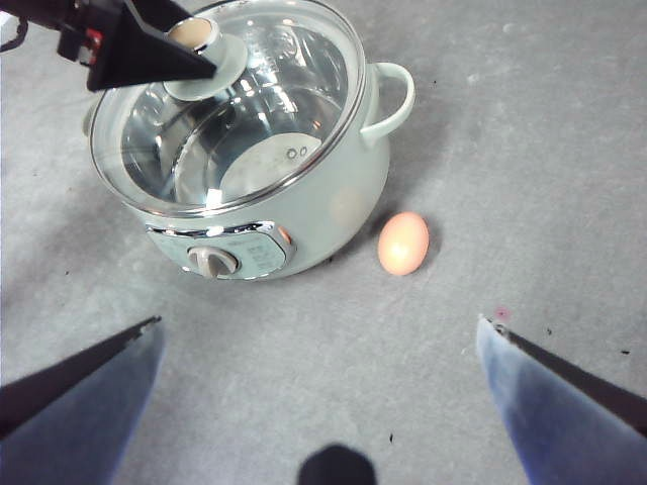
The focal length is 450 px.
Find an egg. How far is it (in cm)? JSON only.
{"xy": [402, 245], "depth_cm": 38.6}
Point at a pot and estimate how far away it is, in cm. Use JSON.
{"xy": [250, 169], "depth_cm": 48.1}
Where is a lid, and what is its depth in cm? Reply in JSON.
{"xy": [185, 149], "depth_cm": 46.4}
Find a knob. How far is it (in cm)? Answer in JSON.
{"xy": [214, 263], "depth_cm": 35.7}
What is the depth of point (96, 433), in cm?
9.4
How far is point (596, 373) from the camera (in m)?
0.338
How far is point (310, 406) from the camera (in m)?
0.377
